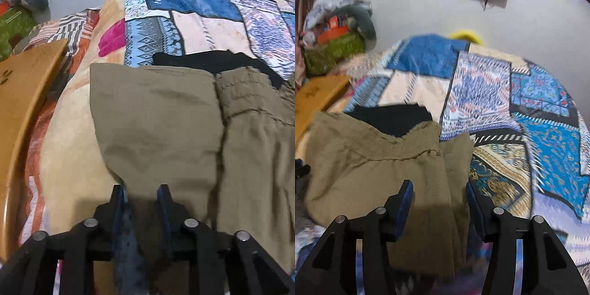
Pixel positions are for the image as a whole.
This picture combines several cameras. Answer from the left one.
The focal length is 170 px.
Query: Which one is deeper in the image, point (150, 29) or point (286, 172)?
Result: point (150, 29)
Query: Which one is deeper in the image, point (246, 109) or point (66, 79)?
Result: point (66, 79)
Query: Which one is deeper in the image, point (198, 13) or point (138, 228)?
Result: point (198, 13)
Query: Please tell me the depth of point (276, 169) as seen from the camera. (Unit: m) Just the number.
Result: 0.097
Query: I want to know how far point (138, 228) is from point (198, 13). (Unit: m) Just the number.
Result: 0.363
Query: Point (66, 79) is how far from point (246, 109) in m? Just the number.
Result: 0.368
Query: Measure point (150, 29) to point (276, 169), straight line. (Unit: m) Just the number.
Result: 0.250
